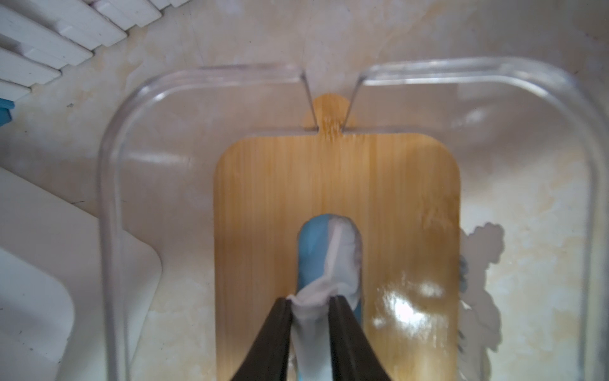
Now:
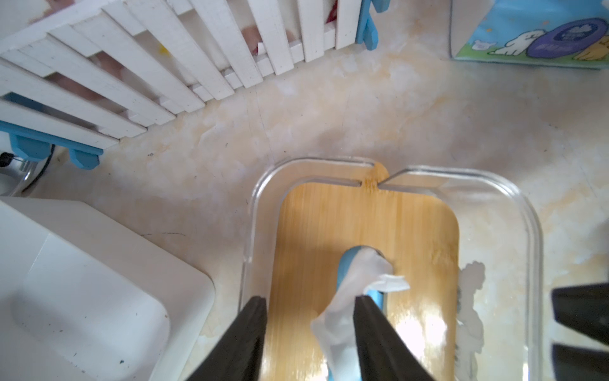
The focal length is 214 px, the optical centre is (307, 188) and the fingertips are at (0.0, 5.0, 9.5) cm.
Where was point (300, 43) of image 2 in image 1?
out of view
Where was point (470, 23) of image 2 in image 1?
out of view
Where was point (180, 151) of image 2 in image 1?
[105, 100]
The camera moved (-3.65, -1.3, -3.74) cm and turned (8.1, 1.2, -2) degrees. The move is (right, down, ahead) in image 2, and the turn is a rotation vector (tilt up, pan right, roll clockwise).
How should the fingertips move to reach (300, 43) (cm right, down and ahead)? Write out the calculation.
In image 1: out of view, so can't triangulate
Estimated depth ~ 18.2 cm
Right of the camera ~ -0.7 cm
Down from the camera ~ -11.6 cm
Offset = (right, down, depth) - fingertips = (-0.7, -11.6, 18.2) - (0.0, 5.0, 9.5) = (-0.7, -16.6, 8.7) cm
Between the fingers? no
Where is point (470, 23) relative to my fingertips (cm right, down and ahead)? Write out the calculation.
In image 1: out of view, so can't triangulate
Estimated depth ~ 17.3 cm
Right of the camera ~ 13.2 cm
Down from the camera ~ -12.5 cm
Offset = (right, down, depth) - fingertips = (13.2, -12.5, 17.3) - (0.0, 5.0, 9.5) = (13.2, -17.5, 7.8) cm
Between the fingers? no
